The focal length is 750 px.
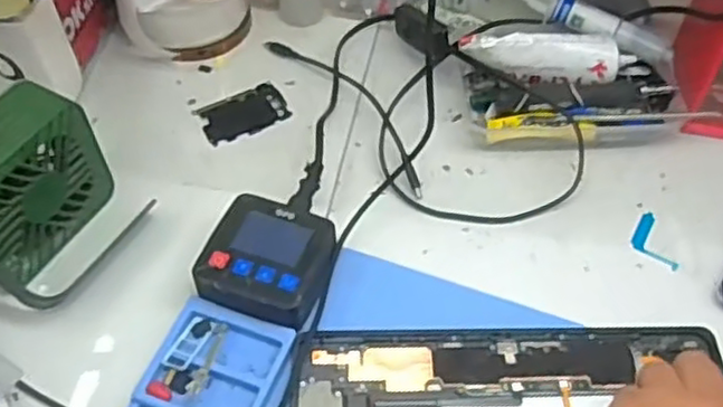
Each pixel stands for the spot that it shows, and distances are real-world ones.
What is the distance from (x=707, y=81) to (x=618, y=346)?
0.215 m

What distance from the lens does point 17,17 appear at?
49.9 centimetres

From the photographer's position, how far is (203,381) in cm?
43.5

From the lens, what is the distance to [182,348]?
44.4 centimetres

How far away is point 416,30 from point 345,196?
5.86 inches

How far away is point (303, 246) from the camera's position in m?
0.458

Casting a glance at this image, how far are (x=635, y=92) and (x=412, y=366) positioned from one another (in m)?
0.269

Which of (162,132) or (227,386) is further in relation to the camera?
(162,132)

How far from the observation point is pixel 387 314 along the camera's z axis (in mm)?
459

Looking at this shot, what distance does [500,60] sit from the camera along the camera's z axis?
0.537 meters

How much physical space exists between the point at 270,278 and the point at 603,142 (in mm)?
267

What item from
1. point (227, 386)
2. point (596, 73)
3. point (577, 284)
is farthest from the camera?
point (596, 73)

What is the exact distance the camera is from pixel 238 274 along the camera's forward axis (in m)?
0.448

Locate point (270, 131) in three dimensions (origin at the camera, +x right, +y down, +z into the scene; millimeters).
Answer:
(-65, -53, 564)

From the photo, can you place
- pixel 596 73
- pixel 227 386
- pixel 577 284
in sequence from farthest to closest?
pixel 596 73
pixel 577 284
pixel 227 386

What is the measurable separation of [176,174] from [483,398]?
261mm

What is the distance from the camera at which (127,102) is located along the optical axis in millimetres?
575

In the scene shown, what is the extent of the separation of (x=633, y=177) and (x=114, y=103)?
1.270 ft

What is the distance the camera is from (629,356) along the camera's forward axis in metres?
0.444

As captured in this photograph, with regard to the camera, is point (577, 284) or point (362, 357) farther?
point (577, 284)

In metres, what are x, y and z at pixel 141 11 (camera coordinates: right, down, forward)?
(-0.158, -0.139, 0.561)

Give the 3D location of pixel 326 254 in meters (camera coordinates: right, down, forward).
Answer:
(-0.020, 0.032, 0.468)
